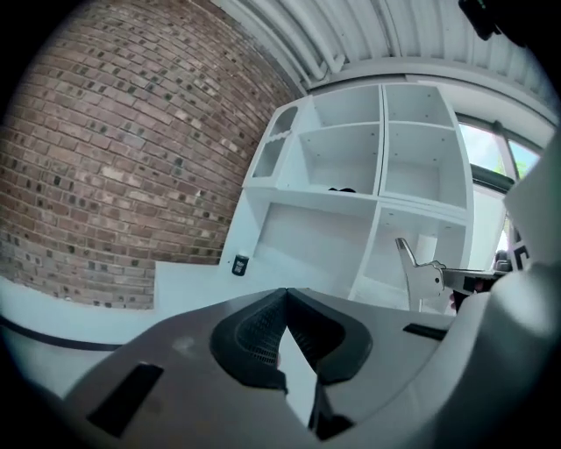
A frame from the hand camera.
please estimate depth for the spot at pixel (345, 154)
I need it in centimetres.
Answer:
Looks like 61.6 cm.
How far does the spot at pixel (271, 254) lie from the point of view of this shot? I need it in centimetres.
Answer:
Estimated at 90.8 cm.
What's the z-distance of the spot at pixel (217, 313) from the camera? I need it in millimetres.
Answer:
About 64 mm.
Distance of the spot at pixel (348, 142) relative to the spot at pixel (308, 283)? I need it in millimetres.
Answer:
Looks like 761 mm.
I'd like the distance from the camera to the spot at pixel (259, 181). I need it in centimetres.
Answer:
66.2 cm, roughly.
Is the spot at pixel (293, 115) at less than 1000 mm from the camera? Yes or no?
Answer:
yes
